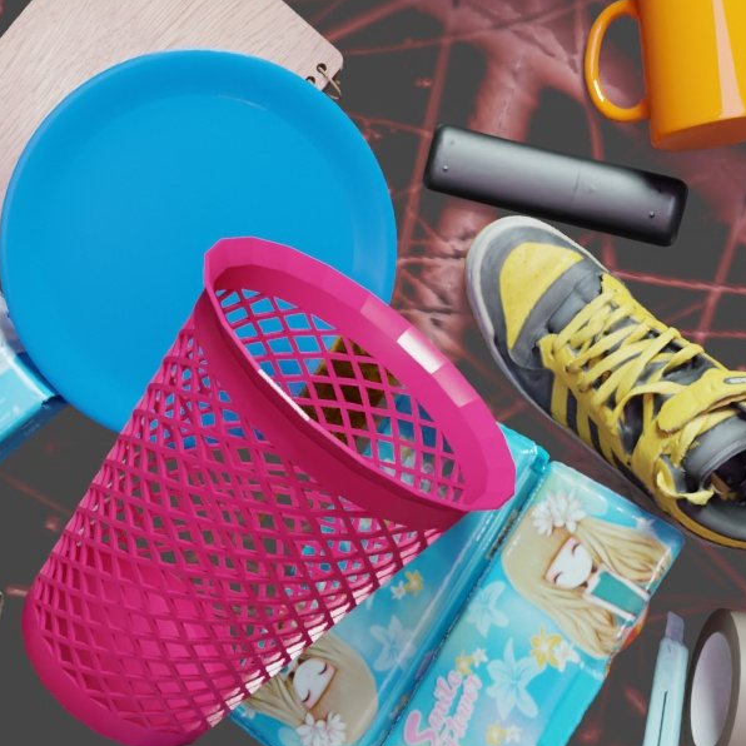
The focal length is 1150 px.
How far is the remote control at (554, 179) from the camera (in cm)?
66.7
